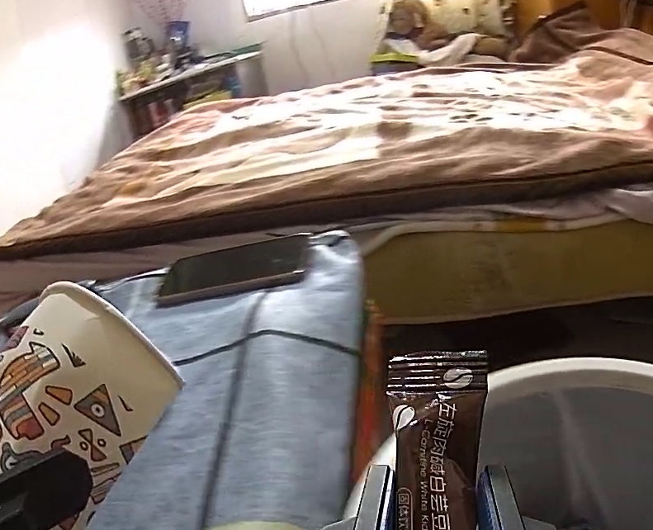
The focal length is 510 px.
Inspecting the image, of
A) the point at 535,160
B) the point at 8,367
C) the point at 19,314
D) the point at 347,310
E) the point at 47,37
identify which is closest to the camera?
the point at 8,367

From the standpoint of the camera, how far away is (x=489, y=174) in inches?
30.02

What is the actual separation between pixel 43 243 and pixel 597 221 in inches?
37.52

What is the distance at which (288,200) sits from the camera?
2.658 feet

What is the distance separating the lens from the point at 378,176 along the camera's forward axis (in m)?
0.814

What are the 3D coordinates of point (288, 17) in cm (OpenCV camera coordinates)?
(-27.1, -141.2, 267.2)

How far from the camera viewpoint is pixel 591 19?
5.666ft

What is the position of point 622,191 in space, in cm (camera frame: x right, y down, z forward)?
(44.7, -13.2, 69.3)

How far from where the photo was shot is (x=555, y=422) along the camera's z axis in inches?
10.95

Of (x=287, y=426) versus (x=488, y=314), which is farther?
(x=488, y=314)

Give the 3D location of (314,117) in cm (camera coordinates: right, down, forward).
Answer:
(-4.7, -42.6, 143.9)

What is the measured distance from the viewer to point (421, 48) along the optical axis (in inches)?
96.23

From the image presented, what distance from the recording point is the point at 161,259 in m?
0.831

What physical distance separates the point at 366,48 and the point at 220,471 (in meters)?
2.753

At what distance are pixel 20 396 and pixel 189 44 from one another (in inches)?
120.61

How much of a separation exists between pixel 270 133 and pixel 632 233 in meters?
0.969

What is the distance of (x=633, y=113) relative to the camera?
0.972 meters

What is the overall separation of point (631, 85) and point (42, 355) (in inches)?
53.24

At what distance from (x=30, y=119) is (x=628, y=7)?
2.435 m

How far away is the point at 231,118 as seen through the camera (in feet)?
5.858

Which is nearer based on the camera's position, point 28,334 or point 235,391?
point 28,334

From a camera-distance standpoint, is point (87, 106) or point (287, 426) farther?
point (87, 106)

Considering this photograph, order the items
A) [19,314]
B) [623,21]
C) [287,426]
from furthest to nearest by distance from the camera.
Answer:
1. [623,21]
2. [19,314]
3. [287,426]
